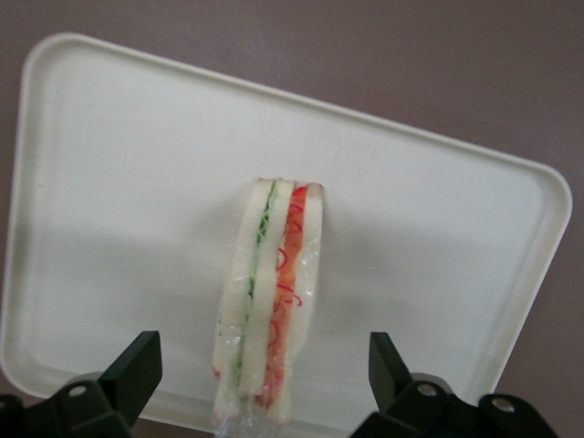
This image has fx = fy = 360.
**How far past the fingertips, in the pointing direction, is the sandwich @ x=269, y=291?
A) 2.4 inches B) 1.0 inches C) 0.6 inches D) 1.5 inches**
D

**Using the camera on my hand, how far up or down is the sandwich @ x=269, y=291 from where I point?**
0.3 inches up

